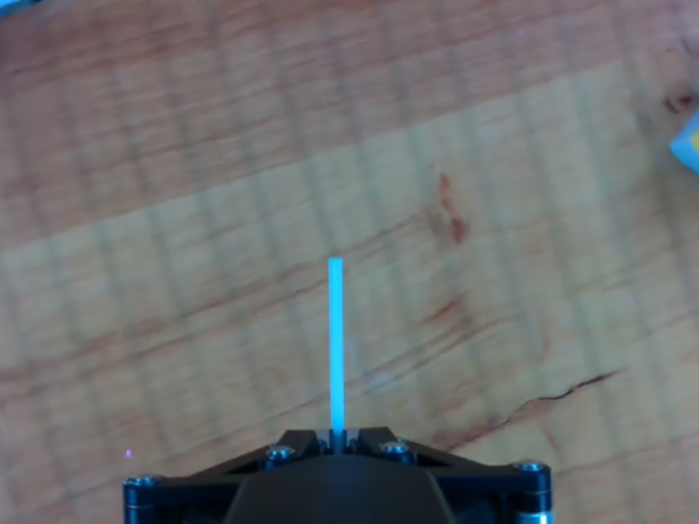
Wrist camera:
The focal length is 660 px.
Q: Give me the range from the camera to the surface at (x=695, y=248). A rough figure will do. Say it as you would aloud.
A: forty-eight centimetres
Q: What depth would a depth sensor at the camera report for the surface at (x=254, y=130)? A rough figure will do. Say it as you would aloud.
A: forty-eight centimetres
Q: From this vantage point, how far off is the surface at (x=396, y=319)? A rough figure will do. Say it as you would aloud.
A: forty-nine centimetres
